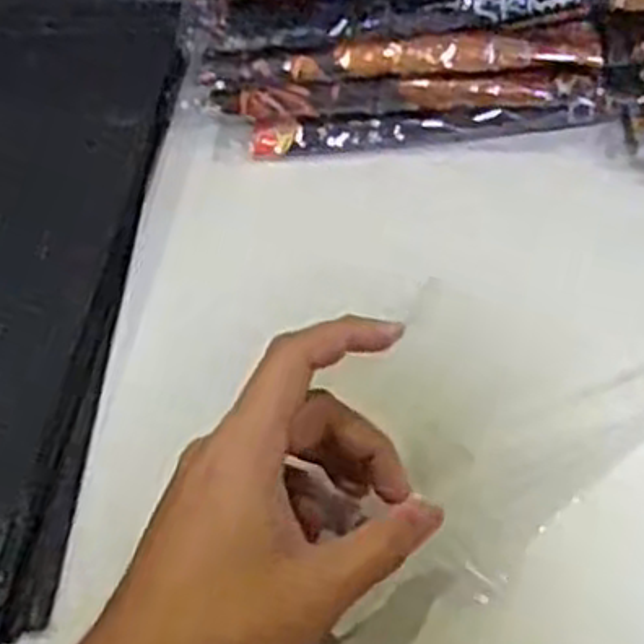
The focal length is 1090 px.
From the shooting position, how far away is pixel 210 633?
38.1 cm

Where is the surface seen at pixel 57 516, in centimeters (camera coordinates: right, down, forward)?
(-11.2, 8.2, 48.2)

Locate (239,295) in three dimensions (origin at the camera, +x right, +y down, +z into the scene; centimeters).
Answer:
(-4.3, -1.5, 58.6)

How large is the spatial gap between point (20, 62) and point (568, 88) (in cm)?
38.9

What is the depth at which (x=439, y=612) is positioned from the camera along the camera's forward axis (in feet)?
1.447

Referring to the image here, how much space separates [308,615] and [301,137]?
12.55 inches

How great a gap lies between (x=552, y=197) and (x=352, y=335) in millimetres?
259

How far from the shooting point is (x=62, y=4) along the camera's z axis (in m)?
0.770

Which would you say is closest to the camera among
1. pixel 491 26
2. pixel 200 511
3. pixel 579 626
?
pixel 200 511

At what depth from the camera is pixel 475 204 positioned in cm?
64.4

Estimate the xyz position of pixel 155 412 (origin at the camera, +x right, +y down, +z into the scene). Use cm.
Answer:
(-7.9, 4.2, 53.4)

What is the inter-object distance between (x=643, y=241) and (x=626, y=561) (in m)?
0.240

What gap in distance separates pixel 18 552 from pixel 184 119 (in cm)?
29.7

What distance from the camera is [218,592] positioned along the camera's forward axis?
38.2 cm

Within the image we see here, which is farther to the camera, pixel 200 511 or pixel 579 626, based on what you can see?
pixel 579 626

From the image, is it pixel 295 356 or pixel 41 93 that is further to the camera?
pixel 41 93

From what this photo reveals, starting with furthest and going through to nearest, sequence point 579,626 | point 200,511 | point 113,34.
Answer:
point 113,34
point 579,626
point 200,511

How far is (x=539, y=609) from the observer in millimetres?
440

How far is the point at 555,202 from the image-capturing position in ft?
2.086

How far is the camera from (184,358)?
0.562m

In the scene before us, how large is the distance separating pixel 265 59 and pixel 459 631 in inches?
13.34

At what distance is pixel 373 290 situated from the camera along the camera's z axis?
0.597m

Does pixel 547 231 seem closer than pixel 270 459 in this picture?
No
